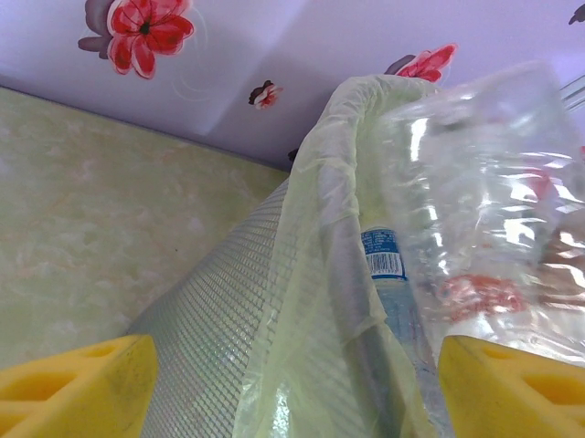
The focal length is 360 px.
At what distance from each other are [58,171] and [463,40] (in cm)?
48.2

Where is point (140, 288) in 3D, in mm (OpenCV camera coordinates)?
(-142, 66, 334)

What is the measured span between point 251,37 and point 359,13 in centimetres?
11.7

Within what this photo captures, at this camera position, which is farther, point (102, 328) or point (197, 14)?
point (197, 14)

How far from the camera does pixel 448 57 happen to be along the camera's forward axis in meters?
0.465

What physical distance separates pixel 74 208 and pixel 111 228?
3.6 cm

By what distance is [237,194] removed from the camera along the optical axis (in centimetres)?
47.4

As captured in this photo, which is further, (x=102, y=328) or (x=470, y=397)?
(x=102, y=328)

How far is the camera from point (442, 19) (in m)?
0.408

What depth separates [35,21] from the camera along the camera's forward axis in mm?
304

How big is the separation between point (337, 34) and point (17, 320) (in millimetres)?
397

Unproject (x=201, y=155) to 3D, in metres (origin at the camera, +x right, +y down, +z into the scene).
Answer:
(-0.117, -0.081, 0.462)

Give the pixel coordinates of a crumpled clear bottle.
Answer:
(484, 182)

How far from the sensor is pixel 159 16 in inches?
12.86

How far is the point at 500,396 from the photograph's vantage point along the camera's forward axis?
0.067 m

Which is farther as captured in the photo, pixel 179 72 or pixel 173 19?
pixel 179 72

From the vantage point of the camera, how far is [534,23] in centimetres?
44.8

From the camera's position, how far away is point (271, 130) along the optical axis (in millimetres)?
504
